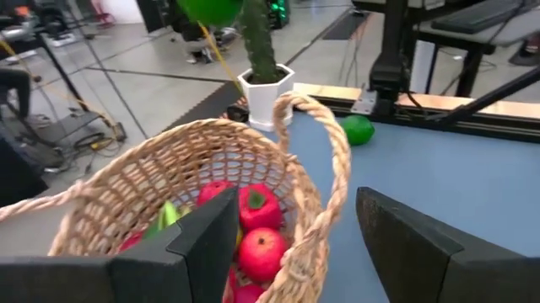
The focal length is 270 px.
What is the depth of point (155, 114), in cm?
282.5
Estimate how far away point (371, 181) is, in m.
0.55
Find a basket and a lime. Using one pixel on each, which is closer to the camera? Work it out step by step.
Basket: at (213, 150), depth ≈ 43.6 cm
Lime: at (357, 125), depth ≈ 61.9 cm
Depths: 43.6 < 61.9
Answer: basket
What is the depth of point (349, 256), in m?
0.43
